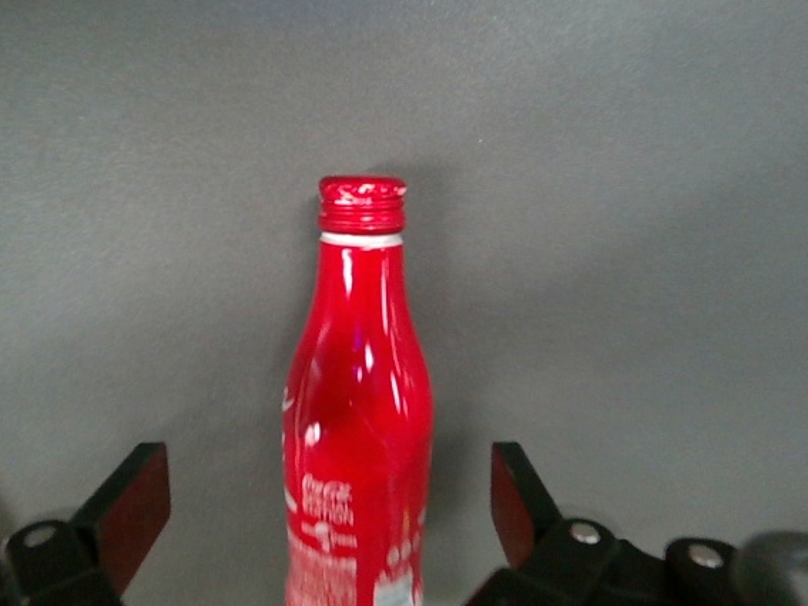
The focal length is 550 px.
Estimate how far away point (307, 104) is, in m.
0.191
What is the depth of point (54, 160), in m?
0.193
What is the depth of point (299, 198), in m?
0.197
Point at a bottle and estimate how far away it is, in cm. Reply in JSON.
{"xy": [356, 398], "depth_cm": 16.6}
